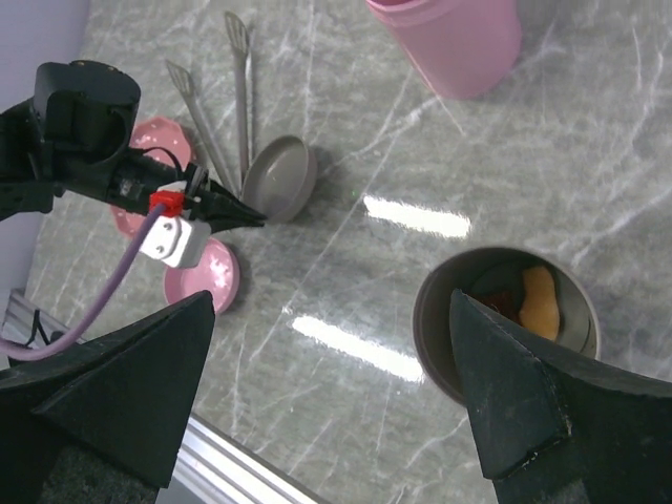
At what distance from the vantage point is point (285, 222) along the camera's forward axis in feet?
1.634

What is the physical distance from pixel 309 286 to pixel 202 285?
16.7 centimetres

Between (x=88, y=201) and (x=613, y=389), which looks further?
(x=88, y=201)

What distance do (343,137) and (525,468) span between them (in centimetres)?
43.9

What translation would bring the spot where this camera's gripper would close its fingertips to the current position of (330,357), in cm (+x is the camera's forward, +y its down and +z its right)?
(31.8, 10.3, -1.0)

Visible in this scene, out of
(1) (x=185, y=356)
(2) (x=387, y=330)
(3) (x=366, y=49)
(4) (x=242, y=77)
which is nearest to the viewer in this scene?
(1) (x=185, y=356)

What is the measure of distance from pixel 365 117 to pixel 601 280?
29.2cm

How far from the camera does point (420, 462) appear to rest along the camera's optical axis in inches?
16.02

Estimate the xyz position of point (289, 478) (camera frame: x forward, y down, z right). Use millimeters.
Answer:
(480, 267, -64)

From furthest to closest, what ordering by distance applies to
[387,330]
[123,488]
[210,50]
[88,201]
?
[88,201], [210,50], [387,330], [123,488]

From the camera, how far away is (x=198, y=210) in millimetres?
377

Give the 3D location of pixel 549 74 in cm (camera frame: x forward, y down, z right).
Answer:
(38.2, -16.4, 19.2)

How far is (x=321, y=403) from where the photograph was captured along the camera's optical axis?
0.468 metres

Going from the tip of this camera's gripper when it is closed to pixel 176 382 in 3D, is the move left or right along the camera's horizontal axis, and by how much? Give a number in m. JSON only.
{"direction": "left", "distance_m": 0.043}

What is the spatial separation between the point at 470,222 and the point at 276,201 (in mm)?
241

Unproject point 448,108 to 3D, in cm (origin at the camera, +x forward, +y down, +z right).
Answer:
(42.7, -14.6, 10.9)

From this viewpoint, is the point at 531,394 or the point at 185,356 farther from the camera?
the point at 185,356

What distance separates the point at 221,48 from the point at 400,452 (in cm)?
58.7

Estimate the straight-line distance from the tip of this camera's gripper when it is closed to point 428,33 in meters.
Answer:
0.259

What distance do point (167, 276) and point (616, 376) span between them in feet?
1.846

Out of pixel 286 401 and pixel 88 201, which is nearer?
pixel 286 401

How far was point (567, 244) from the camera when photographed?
36.3 centimetres

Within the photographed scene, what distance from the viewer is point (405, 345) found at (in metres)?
0.426

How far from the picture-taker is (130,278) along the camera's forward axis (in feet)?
2.172

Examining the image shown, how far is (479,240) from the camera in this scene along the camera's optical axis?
1.312 ft

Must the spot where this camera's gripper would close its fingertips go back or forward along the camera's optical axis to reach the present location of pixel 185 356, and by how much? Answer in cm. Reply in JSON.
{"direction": "back", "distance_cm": 2.4}

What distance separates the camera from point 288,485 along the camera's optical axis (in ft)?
1.572
